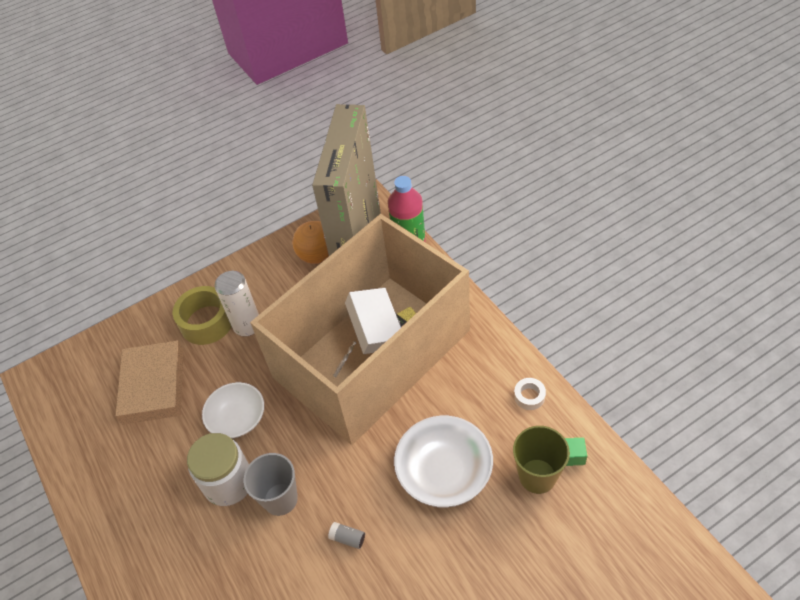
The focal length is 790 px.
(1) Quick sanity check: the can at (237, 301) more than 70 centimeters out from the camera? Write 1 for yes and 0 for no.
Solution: 1
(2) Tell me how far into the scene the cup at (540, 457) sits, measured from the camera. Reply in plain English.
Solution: 124 centimeters or so.
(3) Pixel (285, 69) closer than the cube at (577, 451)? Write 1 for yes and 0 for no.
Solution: 0
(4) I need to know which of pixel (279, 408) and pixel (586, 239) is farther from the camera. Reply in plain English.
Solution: Looks like pixel (586, 239).
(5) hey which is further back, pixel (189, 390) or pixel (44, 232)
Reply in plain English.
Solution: It would be pixel (44, 232).
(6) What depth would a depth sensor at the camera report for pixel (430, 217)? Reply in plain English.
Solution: 282 centimeters or so.
